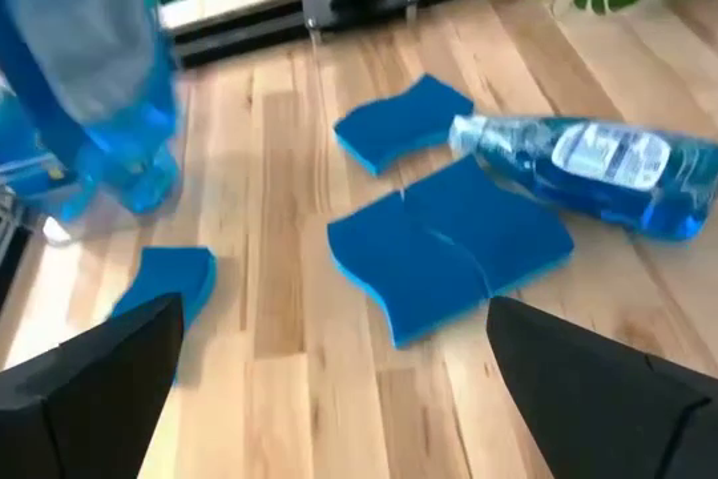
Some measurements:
Suppose the bottle at column 638, row 177 leans over sideways onto the blue sponge at column 399, row 125. Which side of the bottle at column 638, row 177 should be propped, right or left, camera's view?
Answer: left
Would it be false to say the blue sponge at column 399, row 125 is to the left of the bottle at column 638, row 177 from the camera's view?
Answer: no
